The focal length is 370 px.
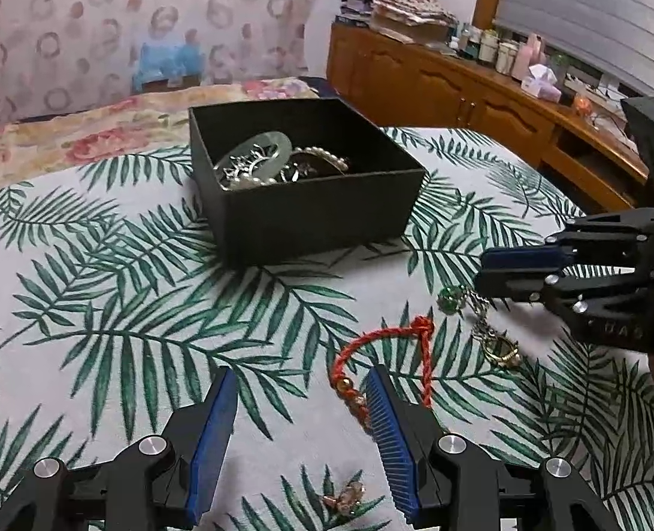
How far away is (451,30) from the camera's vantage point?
154.8 centimetres

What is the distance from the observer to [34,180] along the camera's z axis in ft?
0.831

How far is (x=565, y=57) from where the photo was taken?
3.805 ft

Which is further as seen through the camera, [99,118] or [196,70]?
[196,70]

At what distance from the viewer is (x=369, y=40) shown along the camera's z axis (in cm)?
171.5

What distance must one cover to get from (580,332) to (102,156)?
107.1cm

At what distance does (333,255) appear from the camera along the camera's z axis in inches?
9.31

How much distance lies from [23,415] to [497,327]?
0.895ft

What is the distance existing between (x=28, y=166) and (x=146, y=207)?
0.941m

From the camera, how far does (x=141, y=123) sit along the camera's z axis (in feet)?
3.312

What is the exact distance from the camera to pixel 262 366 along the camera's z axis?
0.171 meters

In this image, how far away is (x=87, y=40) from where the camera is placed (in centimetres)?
132.0

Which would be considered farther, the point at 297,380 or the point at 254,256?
the point at 254,256

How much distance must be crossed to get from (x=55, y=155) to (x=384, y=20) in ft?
5.309

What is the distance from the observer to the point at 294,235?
0.212 m

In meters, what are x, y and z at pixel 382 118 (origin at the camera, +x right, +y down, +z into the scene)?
(0.299, -0.776, 1.828)

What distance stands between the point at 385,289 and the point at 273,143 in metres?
0.134

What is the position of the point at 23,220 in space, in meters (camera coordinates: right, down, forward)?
(-0.238, -0.040, 0.216)

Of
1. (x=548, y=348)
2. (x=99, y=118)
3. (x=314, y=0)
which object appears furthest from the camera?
(x=314, y=0)

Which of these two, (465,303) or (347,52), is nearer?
(465,303)

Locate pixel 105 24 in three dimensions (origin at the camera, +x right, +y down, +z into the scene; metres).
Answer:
(-1.091, -1.254, 1.325)

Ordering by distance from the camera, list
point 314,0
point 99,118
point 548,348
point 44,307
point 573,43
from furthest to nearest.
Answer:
point 314,0 → point 573,43 → point 99,118 → point 548,348 → point 44,307

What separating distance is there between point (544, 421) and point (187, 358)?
19.6 cm
